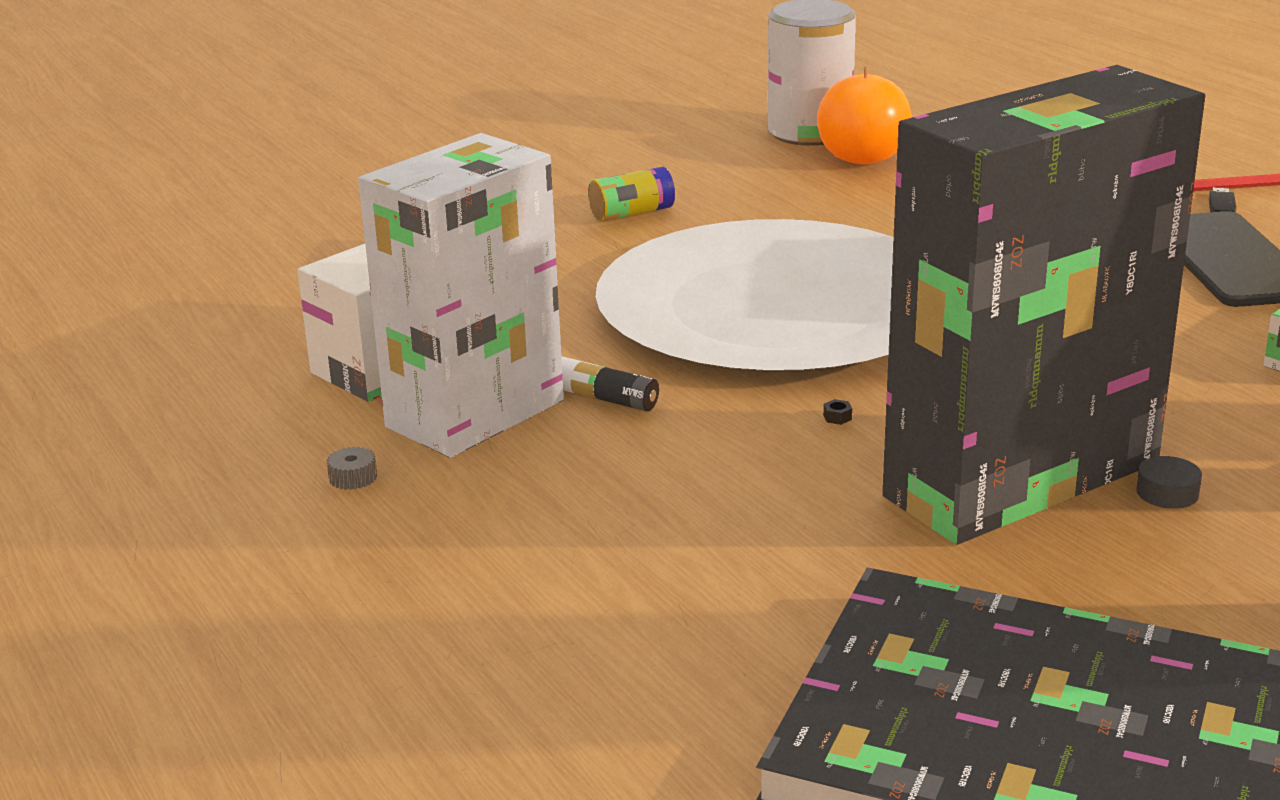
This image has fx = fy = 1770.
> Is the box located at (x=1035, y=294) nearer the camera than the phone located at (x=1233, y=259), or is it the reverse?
In the depth comparison of the box located at (x=1035, y=294) and the phone located at (x=1233, y=259), the closer one is the box.
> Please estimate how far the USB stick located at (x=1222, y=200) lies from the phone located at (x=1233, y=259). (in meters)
As the crow flies, the USB stick located at (x=1222, y=200) to the phone located at (x=1233, y=259) is 0.12 metres.
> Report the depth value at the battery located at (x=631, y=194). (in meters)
From the viewpoint of this photo, the battery located at (x=631, y=194) is 1.38 metres away.
